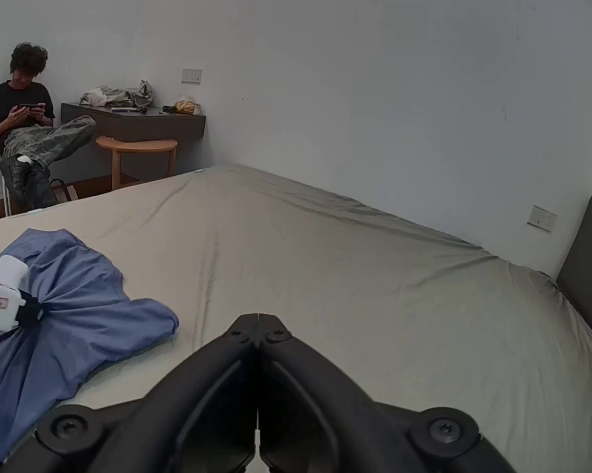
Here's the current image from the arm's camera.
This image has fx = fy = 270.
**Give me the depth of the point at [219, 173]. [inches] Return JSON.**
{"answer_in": 51.5}

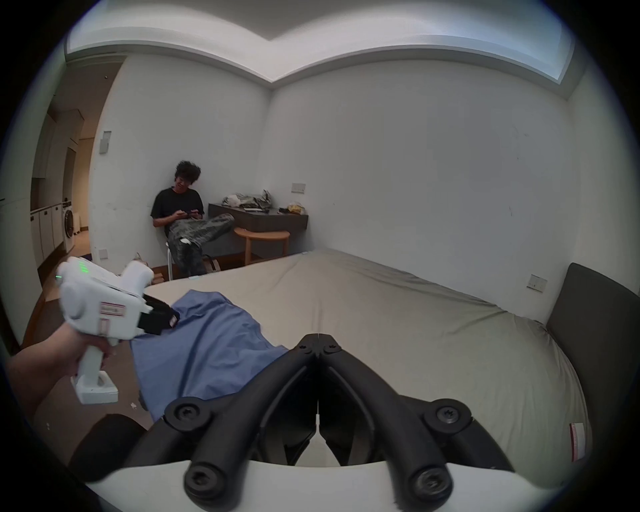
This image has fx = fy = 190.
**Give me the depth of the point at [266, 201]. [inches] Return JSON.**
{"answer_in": 73.2}

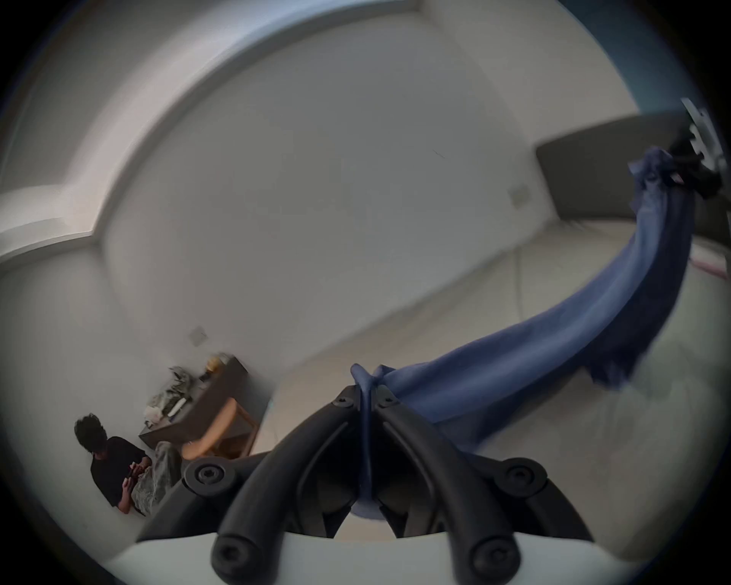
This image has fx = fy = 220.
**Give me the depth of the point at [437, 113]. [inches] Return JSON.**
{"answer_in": 33.1}

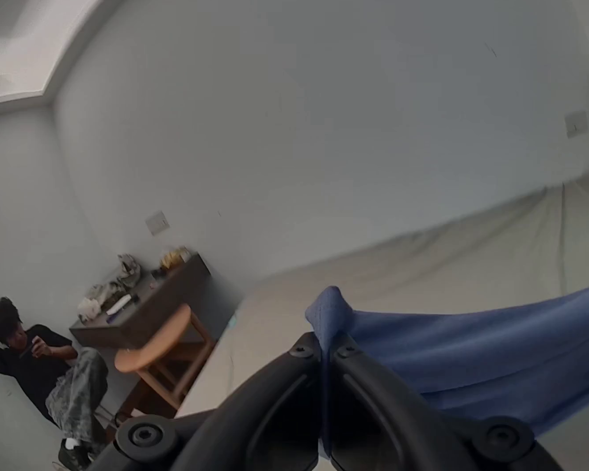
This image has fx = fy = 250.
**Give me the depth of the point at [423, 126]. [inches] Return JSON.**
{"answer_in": 30.7}

